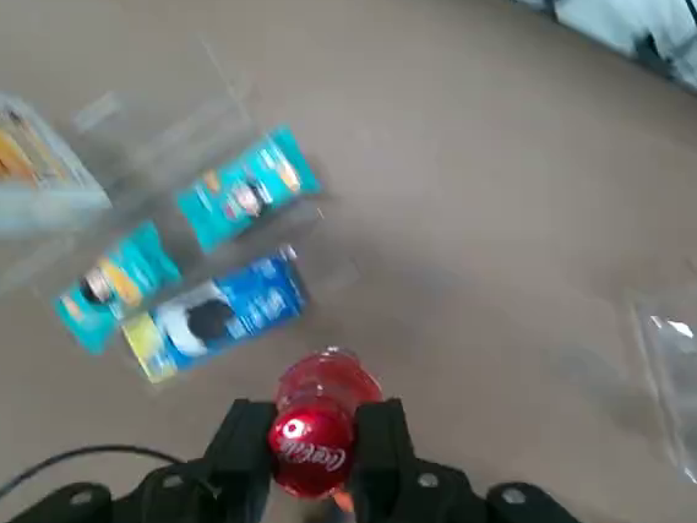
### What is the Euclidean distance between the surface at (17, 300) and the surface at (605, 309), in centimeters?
70.2

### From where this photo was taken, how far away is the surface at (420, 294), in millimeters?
551

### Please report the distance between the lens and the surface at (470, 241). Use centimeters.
54.0

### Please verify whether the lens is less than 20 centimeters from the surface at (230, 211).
no

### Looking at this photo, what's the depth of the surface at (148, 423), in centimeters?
58.8

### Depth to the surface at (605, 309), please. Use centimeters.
54.5

